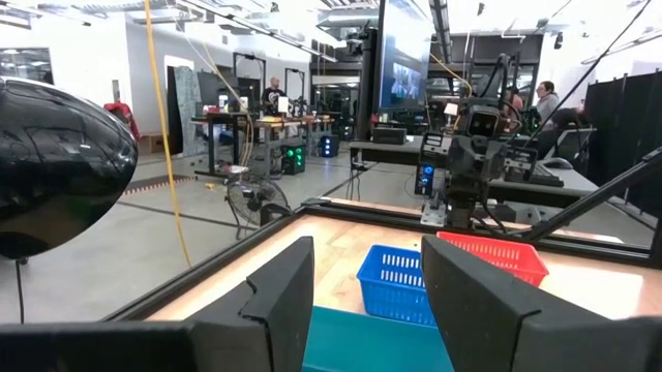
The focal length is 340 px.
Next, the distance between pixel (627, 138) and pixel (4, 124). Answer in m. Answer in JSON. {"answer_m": 4.22}
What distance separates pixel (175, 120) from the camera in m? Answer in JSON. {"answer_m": 3.85}
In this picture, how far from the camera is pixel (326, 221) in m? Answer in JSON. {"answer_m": 0.78}
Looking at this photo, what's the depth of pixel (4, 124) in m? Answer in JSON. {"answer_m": 0.19}
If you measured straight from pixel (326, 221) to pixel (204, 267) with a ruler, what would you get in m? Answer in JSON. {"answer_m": 0.32}
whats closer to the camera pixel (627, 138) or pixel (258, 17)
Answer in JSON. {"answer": "pixel (627, 138)"}
